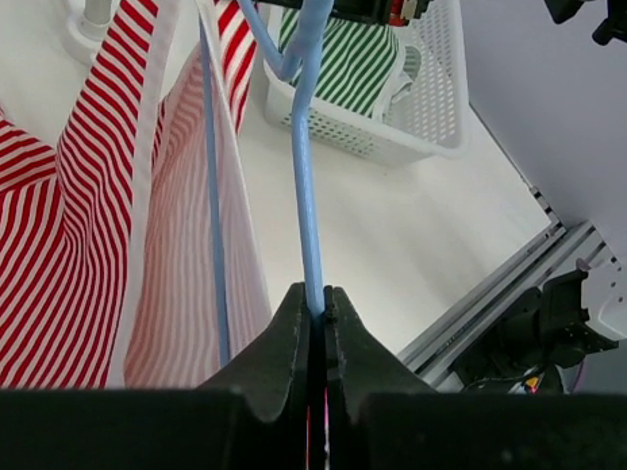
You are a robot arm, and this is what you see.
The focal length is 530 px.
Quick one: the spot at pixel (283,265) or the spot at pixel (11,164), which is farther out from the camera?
the spot at pixel (283,265)
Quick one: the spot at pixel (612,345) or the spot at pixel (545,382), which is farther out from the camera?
the spot at pixel (545,382)
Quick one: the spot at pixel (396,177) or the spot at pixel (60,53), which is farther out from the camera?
the spot at pixel (396,177)
